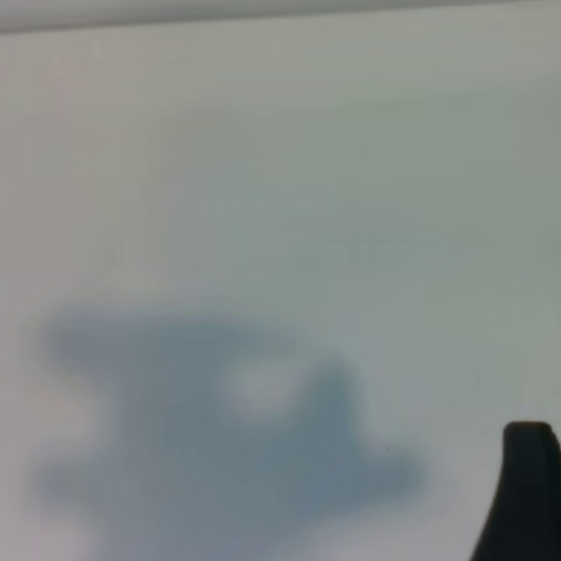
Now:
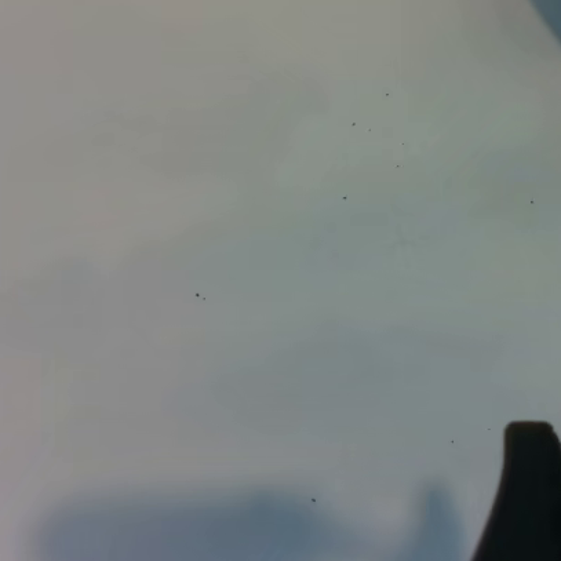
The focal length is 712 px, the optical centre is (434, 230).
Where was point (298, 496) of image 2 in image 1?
out of view
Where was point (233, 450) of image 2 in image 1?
out of view
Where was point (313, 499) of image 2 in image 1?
out of view
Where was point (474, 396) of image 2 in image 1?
out of view
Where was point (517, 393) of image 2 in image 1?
out of view
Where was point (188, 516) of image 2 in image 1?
out of view
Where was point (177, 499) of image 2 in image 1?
out of view
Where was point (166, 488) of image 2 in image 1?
out of view
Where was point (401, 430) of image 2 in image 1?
out of view
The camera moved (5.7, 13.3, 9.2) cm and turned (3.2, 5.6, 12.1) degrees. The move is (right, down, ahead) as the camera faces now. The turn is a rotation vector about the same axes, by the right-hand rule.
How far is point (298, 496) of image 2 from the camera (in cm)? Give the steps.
Match in image 1: out of view, so can't triangulate
Estimated depth ≈ 29.5 cm
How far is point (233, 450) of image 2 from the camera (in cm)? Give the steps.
Match in image 1: out of view, so can't triangulate
Estimated depth ≈ 30.6 cm
